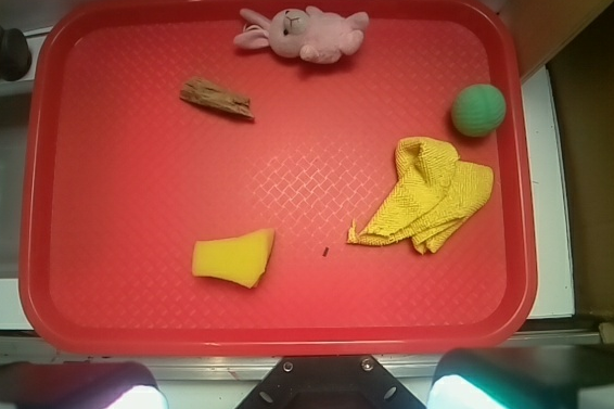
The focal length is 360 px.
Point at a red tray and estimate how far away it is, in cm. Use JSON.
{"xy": [122, 202], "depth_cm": 30.4}
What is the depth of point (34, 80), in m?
0.330
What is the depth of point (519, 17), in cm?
28.2
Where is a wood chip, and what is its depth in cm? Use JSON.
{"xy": [216, 96], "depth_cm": 29.2}
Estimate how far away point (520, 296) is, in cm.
28.2
